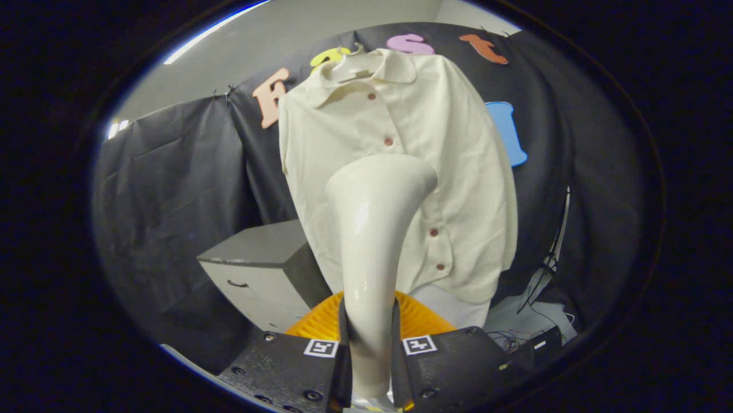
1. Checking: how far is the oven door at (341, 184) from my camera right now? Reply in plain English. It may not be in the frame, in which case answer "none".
none
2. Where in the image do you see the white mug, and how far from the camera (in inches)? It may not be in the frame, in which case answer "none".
none
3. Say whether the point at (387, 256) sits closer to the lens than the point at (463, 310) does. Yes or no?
yes
